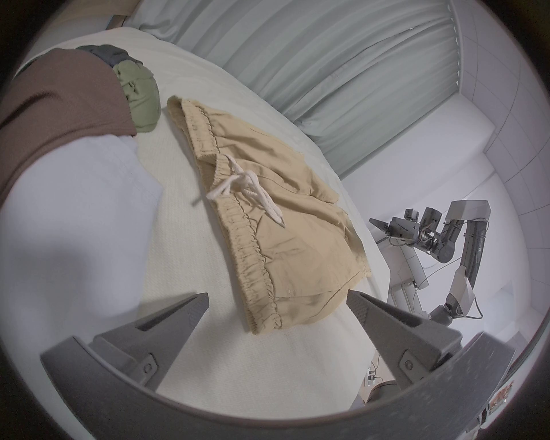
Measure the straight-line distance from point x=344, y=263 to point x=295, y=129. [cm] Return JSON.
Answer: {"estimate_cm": 105.7}
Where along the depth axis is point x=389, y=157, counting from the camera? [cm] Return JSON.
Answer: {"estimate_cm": 166.6}
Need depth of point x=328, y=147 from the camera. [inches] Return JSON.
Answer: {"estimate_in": 62.7}
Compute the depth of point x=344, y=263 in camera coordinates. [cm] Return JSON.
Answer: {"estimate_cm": 28.0}
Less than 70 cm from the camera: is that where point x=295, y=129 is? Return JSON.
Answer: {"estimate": false}
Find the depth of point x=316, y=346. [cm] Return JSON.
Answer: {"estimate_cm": 14.0}
